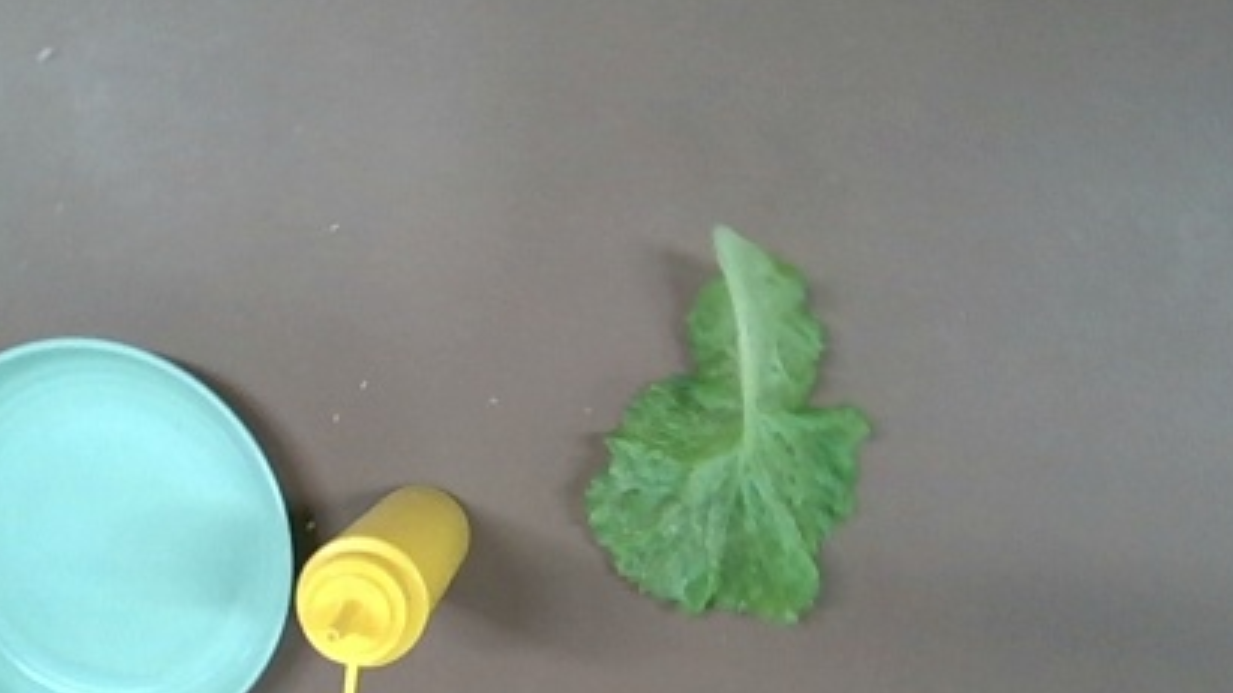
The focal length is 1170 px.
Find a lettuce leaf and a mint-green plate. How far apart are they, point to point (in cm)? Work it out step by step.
Lettuce leaf: at (715, 502), depth ≈ 51.2 cm
Mint-green plate: at (88, 511), depth ≈ 56.1 cm
Difference in the image plane ≈ 29.2 cm
Depth difference = 56.1 − 51.2 = 4.9 cm
Distance = √(difference in the image plane² + depth difference²) = √(29.2² + 4.9²) = 29.6 cm
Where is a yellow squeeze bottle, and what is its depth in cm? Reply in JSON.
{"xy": [376, 580], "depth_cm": 39.6}
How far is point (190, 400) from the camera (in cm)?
53.7
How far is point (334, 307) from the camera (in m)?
0.534
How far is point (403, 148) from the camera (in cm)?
51.8
